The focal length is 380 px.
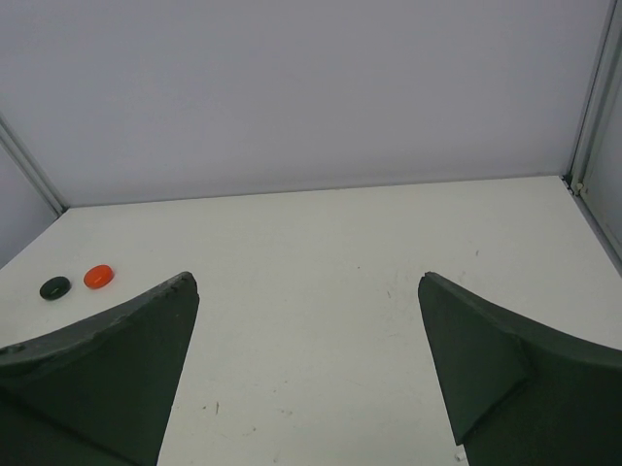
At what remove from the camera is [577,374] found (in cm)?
6.2

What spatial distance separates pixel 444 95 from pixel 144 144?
62.1 centimetres

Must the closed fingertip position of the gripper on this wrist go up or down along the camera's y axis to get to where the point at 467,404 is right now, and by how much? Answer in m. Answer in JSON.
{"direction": "down", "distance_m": 0.029}

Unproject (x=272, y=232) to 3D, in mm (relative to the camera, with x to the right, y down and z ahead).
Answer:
(-73, -6, 696)

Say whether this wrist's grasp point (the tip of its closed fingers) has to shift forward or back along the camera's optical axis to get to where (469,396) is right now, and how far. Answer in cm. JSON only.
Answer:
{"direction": "back", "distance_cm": 4.6}

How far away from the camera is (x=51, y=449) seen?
6.9 cm

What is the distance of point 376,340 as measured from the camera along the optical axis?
47.4cm

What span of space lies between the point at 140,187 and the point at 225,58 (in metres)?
0.401

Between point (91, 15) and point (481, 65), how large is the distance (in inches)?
26.67

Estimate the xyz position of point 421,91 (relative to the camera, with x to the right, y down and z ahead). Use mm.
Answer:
(187, -248, 648)

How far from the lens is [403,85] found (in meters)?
0.647

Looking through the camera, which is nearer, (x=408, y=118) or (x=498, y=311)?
(x=498, y=311)

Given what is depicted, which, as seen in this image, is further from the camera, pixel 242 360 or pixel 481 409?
pixel 242 360

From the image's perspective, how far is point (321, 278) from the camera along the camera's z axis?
0.580 m

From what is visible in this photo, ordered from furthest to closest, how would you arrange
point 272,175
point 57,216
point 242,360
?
point 57,216
point 272,175
point 242,360

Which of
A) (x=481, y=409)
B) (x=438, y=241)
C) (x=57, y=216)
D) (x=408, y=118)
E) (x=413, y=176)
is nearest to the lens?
(x=481, y=409)

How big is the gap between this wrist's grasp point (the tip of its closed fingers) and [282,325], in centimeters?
39.0

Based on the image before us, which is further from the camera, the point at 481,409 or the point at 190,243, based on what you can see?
the point at 190,243

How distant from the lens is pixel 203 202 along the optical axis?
835 millimetres

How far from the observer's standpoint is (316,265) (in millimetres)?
603

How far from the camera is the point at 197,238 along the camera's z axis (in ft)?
2.391

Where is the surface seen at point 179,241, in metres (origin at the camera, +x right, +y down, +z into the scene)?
(-0.259, 0.011, 0.735)

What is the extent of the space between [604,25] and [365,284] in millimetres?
510

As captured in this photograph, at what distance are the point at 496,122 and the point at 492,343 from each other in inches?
26.34

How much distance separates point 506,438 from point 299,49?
0.667m

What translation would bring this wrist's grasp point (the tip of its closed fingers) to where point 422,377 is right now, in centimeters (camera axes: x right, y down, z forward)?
(12.5, 14.2, 27.5)

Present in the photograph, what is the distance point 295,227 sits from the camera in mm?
695
